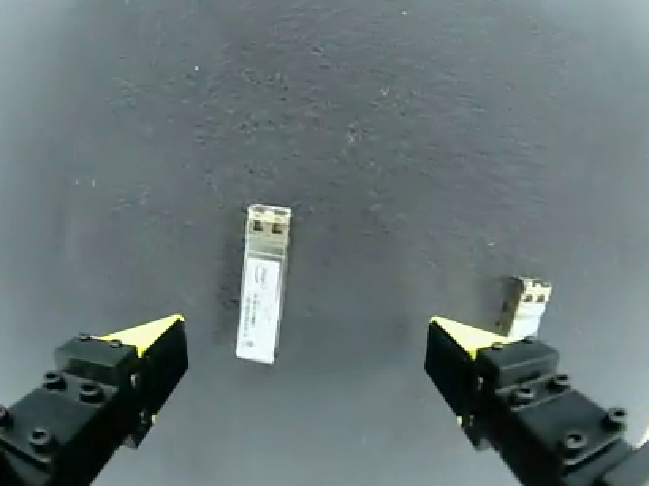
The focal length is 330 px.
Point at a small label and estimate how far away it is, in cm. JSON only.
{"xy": [260, 295], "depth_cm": 10.6}
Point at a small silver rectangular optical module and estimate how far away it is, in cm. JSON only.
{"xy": [266, 228], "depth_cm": 10.6}
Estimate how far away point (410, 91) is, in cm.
11.0
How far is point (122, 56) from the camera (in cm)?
11.9
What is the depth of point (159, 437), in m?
0.117
